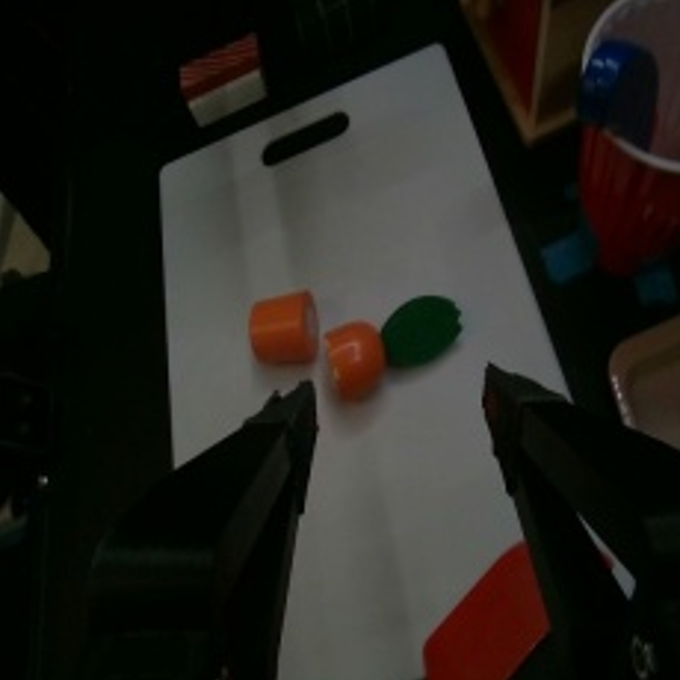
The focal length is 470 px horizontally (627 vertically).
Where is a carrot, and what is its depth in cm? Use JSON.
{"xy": [347, 341], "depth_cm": 30.3}
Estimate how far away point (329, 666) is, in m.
0.271
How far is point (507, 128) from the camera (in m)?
0.384
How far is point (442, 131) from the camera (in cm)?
39.4
